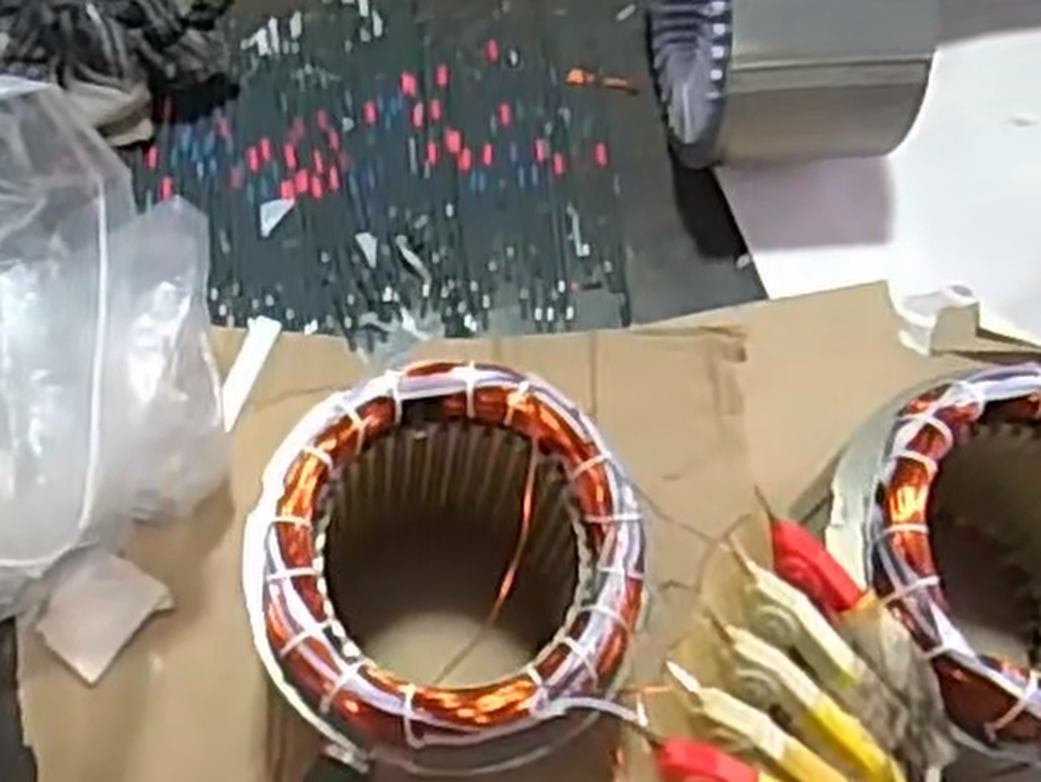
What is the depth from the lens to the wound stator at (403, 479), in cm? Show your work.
Opposite edges: (444, 362), (444, 776)
Physical size across the view ≈ 17.1 cm
Size in the image = 776 - 362 = 414 px
Focal length ≈ 1300 px
Depth = focal length × physical size / size in the image = 1300 × 17.1 / 414 = 53.7 cm
